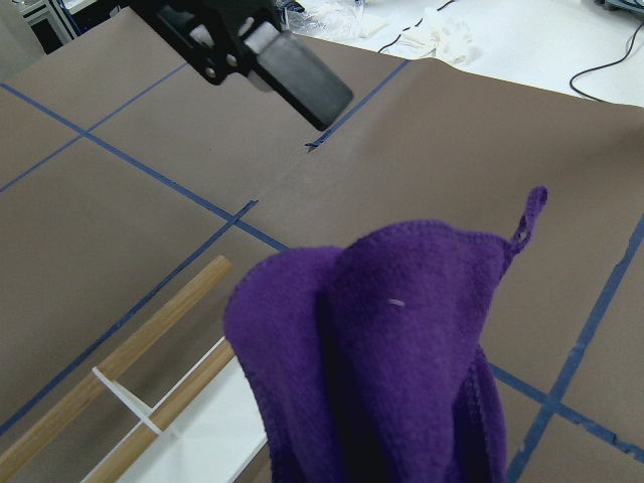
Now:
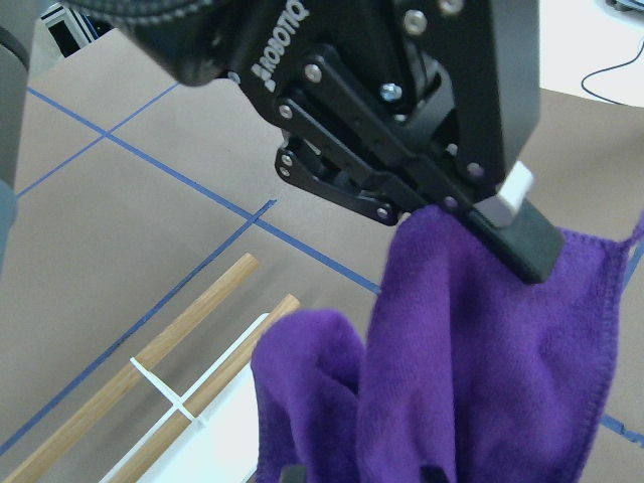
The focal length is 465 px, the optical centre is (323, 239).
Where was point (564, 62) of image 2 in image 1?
[552, 62]
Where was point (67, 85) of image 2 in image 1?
[47, 83]
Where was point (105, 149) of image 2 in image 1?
[82, 149]
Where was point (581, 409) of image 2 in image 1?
moved
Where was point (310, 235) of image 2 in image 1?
[292, 237]
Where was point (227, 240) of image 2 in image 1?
[206, 243]
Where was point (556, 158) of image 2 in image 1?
[545, 157]
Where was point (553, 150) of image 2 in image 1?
[542, 149]
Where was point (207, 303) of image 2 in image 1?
[176, 309]
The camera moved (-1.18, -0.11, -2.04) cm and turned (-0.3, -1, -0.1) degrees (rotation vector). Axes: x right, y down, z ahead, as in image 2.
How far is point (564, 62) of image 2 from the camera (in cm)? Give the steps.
Same point in image 1: (552, 62)
Lens distortion: small
Without the rotation = (552, 62) rotated by (0.3, 1, 0.1) degrees = (563, 58)
Shift in y = 58 - 62 = -4 px, too small to triangulate
Depth ~ 85.3 cm
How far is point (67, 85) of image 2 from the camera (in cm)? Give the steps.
Same point in image 1: (47, 83)
Lens distortion: small
Without the rotation = (47, 83) rotated by (0.3, 1, 0.1) degrees = (58, 81)
Shift in x = 58 - 67 = -9 px, too small to triangulate
Depth ~ 100.1 cm
